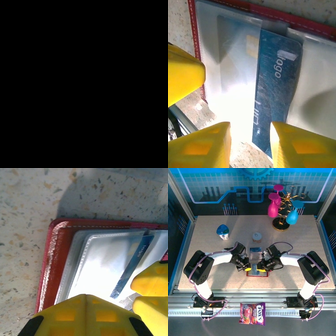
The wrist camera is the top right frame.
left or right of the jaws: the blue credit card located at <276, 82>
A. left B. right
B
